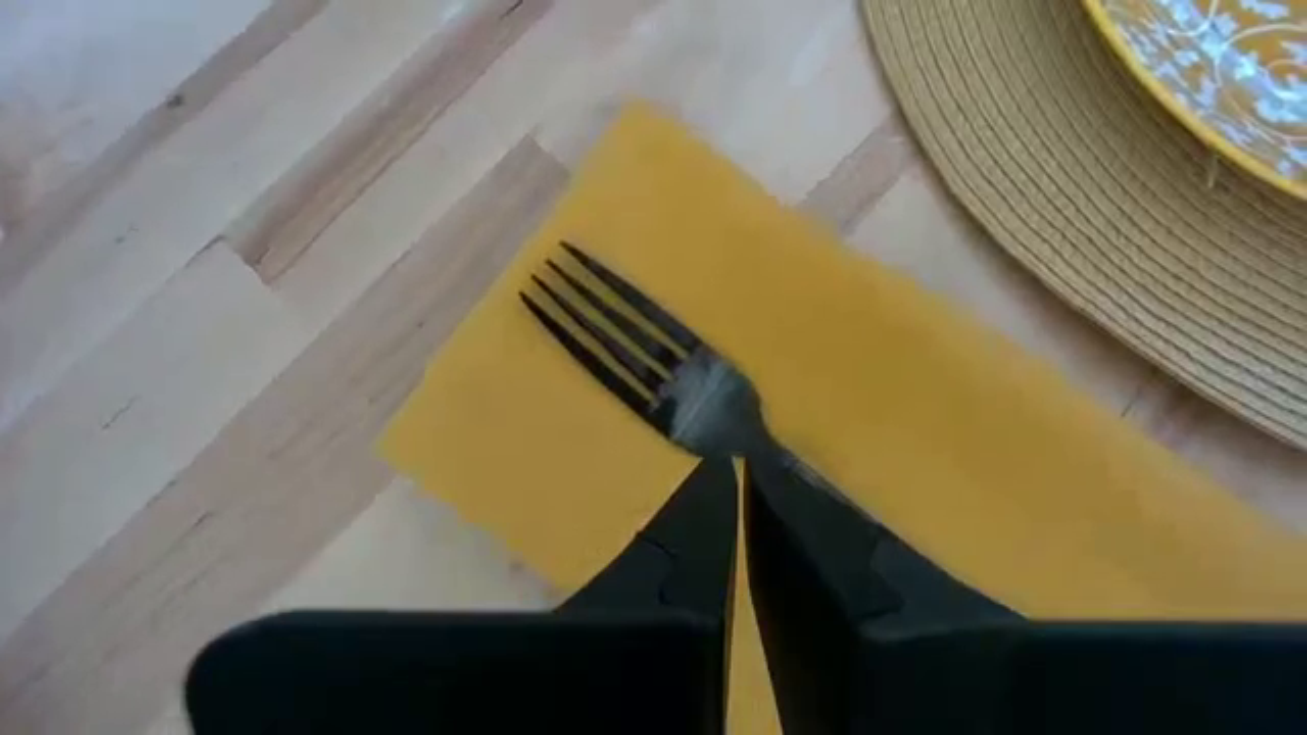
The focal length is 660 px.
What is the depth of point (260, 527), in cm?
17.0
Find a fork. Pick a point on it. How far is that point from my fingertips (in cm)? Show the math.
Where the fingertips would meet: at (720, 491), depth ~ 11.0 cm
Fork: at (679, 384), depth ~ 17.1 cm
Ahead = object depth - fingertip depth = 17.1 - 11.0 = 6.1 cm
Right of the fingertips ~ -0.5 cm
Down from the fingertips ~ -1.7 cm
Total distance = sqrt(ahead**2 + right**2 + down**2) = sqrt(6.1**2 + (-0.5)**2 + (-1.7)**2) = 6.4 cm
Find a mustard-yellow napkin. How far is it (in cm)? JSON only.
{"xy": [1050, 507], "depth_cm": 16.8}
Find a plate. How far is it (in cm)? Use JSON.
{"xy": [1214, 52], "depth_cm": 18.1}
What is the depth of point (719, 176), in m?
0.181
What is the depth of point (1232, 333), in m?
0.176
